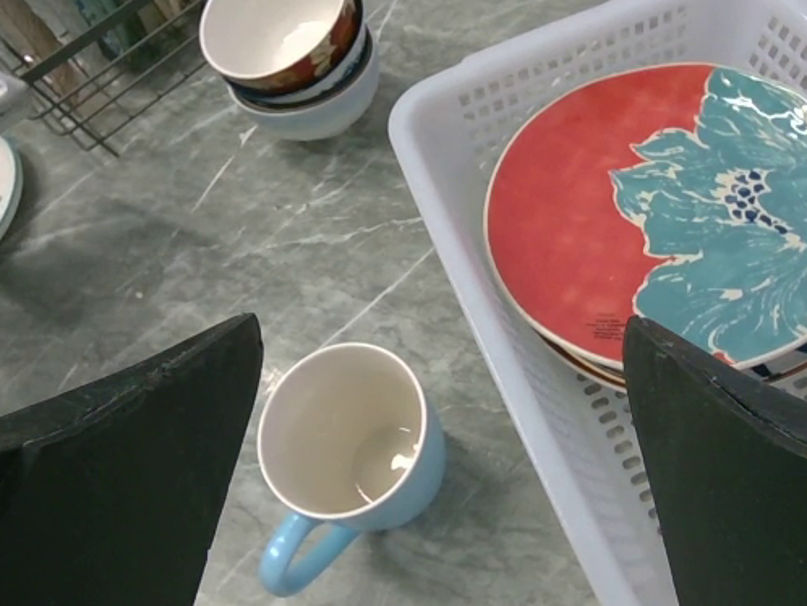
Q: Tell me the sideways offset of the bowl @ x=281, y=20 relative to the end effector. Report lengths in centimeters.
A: left: 13.3 cm
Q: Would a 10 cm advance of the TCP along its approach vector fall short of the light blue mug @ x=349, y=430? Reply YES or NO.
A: NO
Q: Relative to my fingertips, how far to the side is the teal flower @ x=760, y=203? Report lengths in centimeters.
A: right: 17.4 cm
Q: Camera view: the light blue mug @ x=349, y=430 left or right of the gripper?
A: left
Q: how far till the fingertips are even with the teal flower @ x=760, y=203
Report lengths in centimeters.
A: 17.1 cm
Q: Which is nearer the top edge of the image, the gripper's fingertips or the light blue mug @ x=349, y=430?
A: the gripper's fingertips
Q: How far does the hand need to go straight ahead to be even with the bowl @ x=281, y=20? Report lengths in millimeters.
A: 359 mm
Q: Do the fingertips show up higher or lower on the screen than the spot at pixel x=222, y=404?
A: higher
